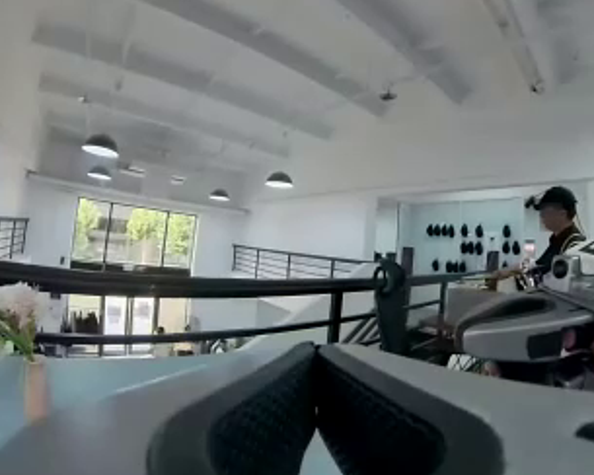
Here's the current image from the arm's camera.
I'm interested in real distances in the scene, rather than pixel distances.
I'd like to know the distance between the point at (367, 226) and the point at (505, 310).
~5306 millimetres

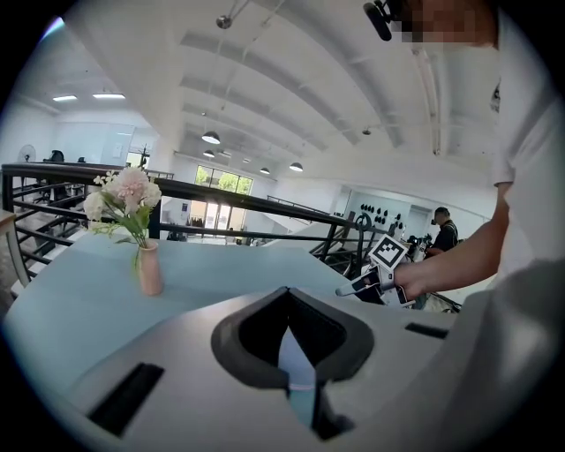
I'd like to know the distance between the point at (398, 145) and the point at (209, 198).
~4963 millimetres

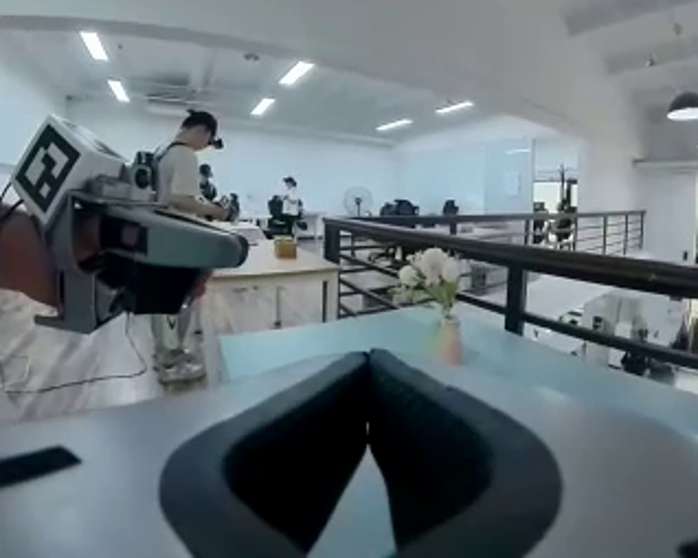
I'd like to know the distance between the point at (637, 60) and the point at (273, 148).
~6330 millimetres

